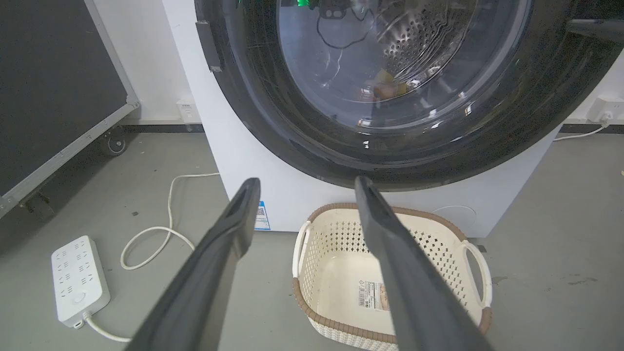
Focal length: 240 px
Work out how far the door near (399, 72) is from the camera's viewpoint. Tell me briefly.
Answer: I'd say 0.365 m.
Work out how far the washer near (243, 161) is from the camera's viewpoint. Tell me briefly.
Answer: I'd say 0.470 m.
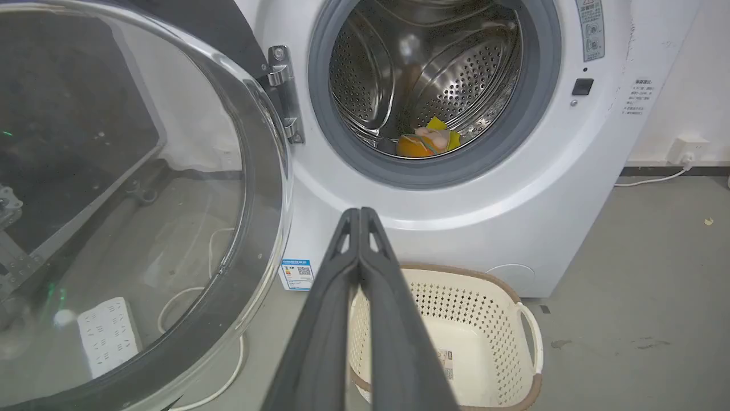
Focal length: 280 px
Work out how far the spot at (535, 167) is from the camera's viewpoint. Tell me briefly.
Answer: I'd say 0.441 m.
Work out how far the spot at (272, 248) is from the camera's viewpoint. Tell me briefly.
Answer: I'd say 0.285 m.
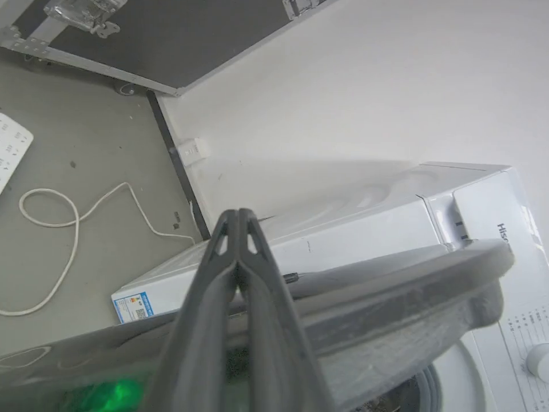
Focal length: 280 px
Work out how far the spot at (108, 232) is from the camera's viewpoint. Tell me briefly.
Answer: I'd say 0.743 m.
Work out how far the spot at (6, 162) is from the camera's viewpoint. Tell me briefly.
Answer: I'd say 0.530 m.
